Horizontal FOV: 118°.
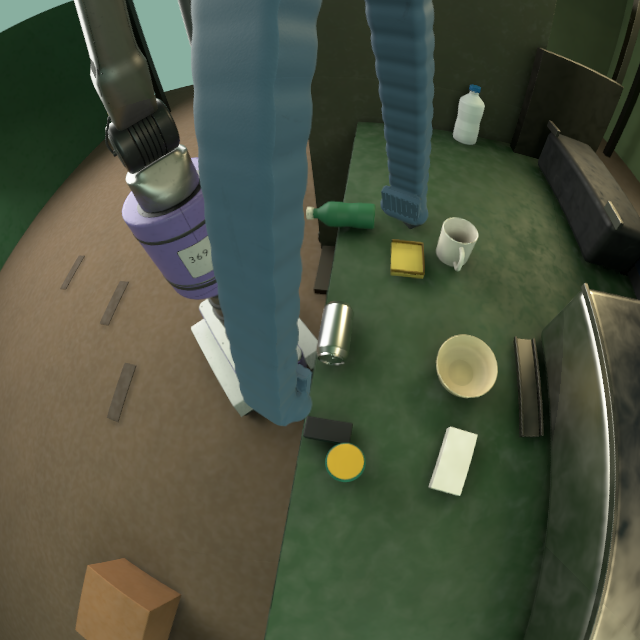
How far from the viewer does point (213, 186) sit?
0.298 ft

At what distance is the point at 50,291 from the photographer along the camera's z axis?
6.642ft

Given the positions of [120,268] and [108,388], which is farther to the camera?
[120,268]

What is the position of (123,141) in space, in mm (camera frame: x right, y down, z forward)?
(-403, -366, 472)

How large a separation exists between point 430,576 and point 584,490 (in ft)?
1.018

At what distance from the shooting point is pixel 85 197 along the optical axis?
106.72 inches

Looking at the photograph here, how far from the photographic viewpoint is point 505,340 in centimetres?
61.1

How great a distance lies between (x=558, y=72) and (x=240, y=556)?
7.803ft

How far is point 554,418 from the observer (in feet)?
1.579

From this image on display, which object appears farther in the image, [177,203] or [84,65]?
[84,65]

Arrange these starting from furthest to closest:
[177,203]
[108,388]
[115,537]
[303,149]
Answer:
[108,388]
[115,537]
[177,203]
[303,149]

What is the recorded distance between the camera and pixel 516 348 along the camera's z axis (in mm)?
577

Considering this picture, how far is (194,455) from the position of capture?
135.3 centimetres

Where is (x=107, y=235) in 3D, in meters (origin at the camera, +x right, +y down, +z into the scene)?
(-1.908, -0.759, 2.260)

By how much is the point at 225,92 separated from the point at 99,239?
9.906 ft

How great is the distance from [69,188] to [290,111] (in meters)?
4.758

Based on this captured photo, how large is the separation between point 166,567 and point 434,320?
1643 millimetres

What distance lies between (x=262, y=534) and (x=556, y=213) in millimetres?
1750

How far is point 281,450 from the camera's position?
135.0 cm

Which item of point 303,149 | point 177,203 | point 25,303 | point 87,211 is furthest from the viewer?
point 87,211

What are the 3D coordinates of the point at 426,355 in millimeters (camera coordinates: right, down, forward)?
(220, 73, 613)

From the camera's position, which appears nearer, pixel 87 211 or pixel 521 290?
pixel 521 290

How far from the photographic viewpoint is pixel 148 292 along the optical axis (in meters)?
1.877
